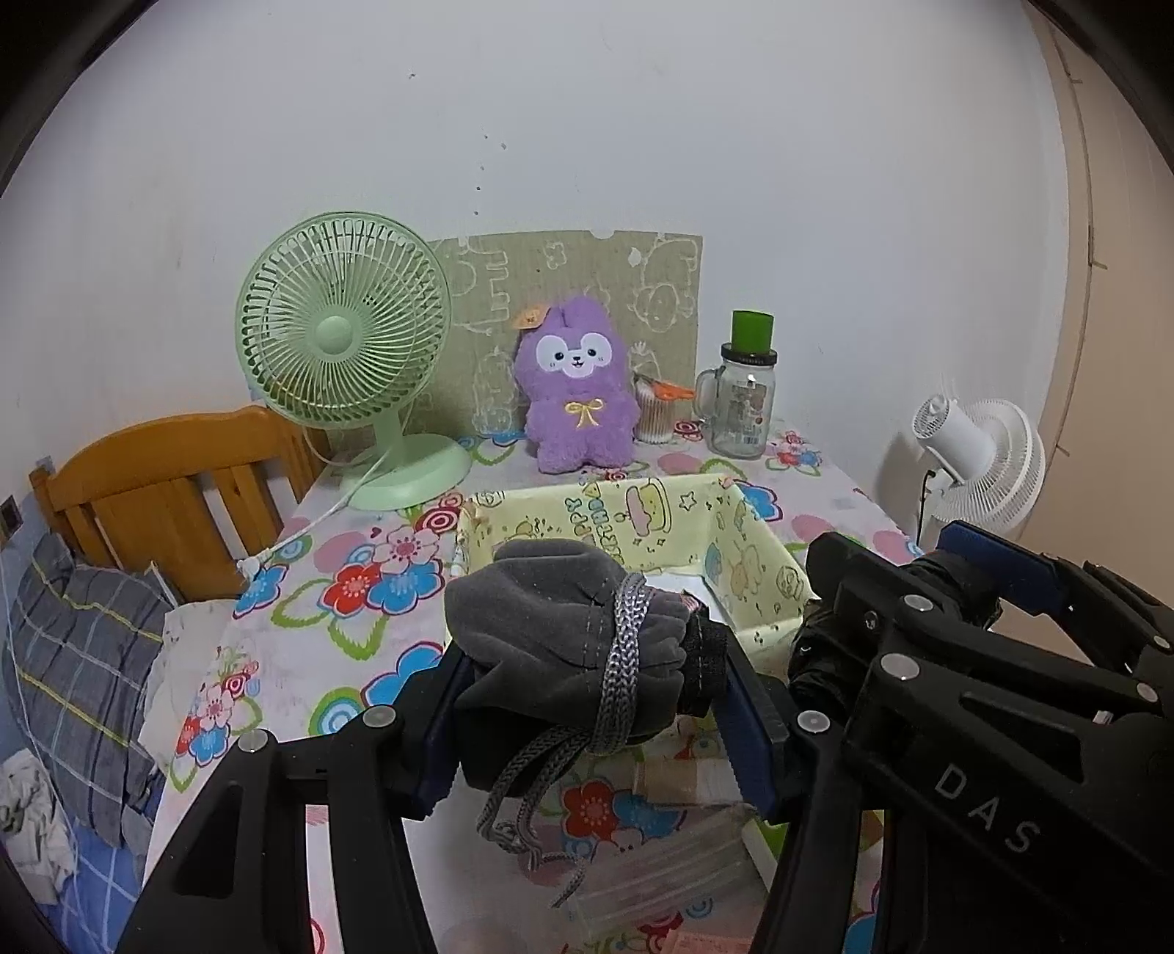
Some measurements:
Operator: Pulling a string tight with the purple plush toy at x=572, y=362 as the anchor and the green fan at x=344, y=310 as the far end, which way does it stretch in the image, left or right? Return JSON.
Robot: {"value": "left"}
Operator: If the image were spun half a turn in its own plane, would the purple plush toy at x=572, y=362 lie to the left or right of the green fan at x=344, y=310? Return JSON.
Robot: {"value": "left"}
Operator: Which statement about distance from the camera is true: the green fan at x=344, y=310 is nearer or the purple plush toy at x=572, y=362 is nearer? Return JSON.
Robot: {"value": "the green fan is nearer"}
Operator: A robot must reject the incorrect claim about distance to the camera. Which does it reject: the green fan at x=344, y=310 is nearer or the purple plush toy at x=572, y=362 is nearer? Return JSON.
Robot: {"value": "the purple plush toy is nearer"}
